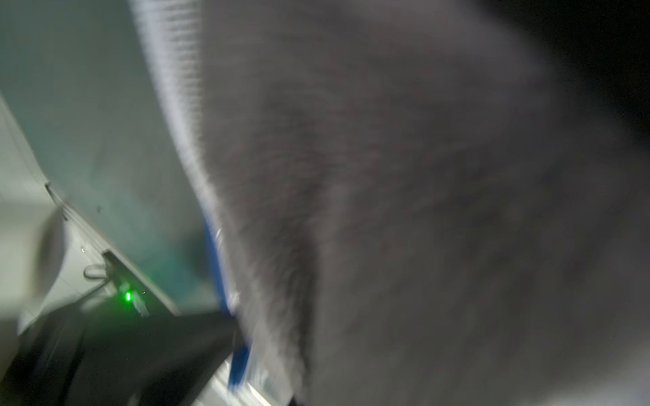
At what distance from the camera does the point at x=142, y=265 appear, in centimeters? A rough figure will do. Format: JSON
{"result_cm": 28}

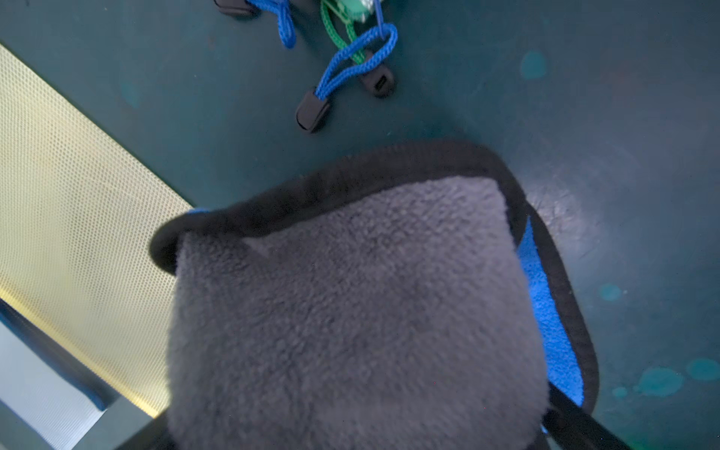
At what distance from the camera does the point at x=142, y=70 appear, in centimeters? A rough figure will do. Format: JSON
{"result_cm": 14}

